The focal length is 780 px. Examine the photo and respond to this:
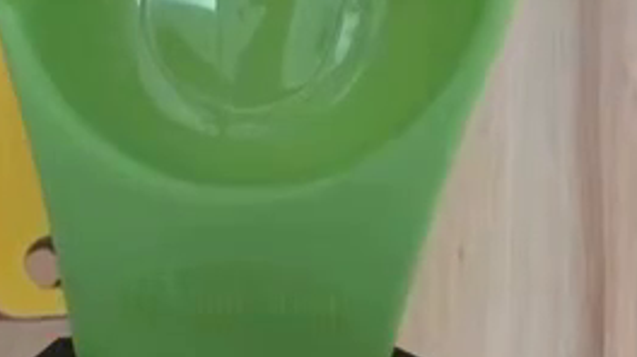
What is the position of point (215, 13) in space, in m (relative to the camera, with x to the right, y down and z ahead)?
(-0.013, -0.020, 0.097)

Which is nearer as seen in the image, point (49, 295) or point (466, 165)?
point (49, 295)

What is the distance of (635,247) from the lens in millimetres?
268

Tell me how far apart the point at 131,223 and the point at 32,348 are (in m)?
0.132

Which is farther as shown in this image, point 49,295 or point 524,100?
point 524,100

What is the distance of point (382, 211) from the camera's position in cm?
8.3

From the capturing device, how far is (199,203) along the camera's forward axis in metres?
0.081

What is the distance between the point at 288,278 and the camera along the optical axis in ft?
0.276

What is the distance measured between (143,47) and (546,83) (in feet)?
0.645

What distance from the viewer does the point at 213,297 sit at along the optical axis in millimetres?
84

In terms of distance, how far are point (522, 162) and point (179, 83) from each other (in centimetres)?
18.0

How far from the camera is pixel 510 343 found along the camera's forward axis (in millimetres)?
245

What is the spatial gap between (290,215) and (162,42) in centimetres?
2.9

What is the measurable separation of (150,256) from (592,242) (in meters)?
0.207

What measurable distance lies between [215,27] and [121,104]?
0.050ft

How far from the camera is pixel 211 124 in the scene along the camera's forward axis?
9.9cm

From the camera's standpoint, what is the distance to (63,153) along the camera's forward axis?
0.079 m

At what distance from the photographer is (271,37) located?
100mm

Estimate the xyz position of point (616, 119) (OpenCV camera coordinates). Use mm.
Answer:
(92, -18, 275)

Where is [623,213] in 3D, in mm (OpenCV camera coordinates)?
(93, 12, 269)

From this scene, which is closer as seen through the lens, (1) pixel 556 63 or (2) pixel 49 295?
(2) pixel 49 295
